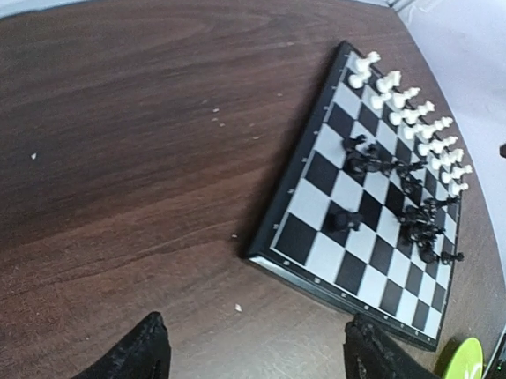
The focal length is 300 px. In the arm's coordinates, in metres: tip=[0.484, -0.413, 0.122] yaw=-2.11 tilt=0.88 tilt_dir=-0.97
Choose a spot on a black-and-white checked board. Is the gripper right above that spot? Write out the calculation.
Black-and-white checked board: at (365, 271)
Going straight down, the gripper lands at: (184, 303)
Error right in the image ≈ 0.154 m
Error up in the image ≈ 0.023 m
Image right, in the arm's axes = (cos(yaw), sin(yaw)) = (cos(-2.11), sin(-2.11)) = (-0.513, -0.858)
Image up, in the arm's axes = (-sin(yaw), cos(yaw)) = (0.858, -0.513)
Move = error right × image right + error up × image up = 0.154 × (-0.513, -0.858) + 0.023 × (0.858, -0.513) = (-0.059, -0.144) m
New position = tip + move = (0.484, -0.413) + (-0.059, -0.144) = (0.425, -0.557) m
Length of the move = √((-0.059)² + (-0.144)²) = 0.156 m
Lined up (within 0.02 m)? 0.156 ≥ 0.02, so no
